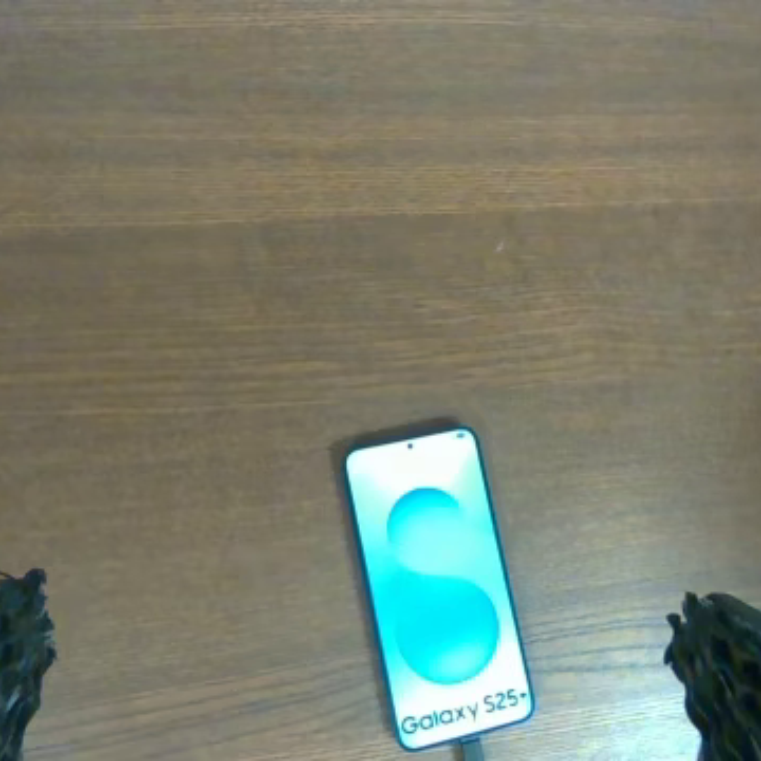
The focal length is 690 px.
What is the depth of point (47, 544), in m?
0.344
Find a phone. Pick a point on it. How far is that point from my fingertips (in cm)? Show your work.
Where the fingertips would meet: pixel (368, 624), depth ~ 9.5 cm
Phone: pixel (451, 647), depth ~ 35.9 cm
Forward = object depth - fingertip depth = 35.9 - 9.5 = 26.4 cm
Right of the fingertips ~ 4.1 cm
Down from the fingertips ~ 10.6 cm
Straight-line distance = sqrt(forward**2 + right**2 + down**2) = sqrt(26.4**2 + 4.1**2 + 10.6**2) = 28.7 cm
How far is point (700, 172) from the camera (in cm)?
43.7
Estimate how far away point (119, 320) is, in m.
0.366
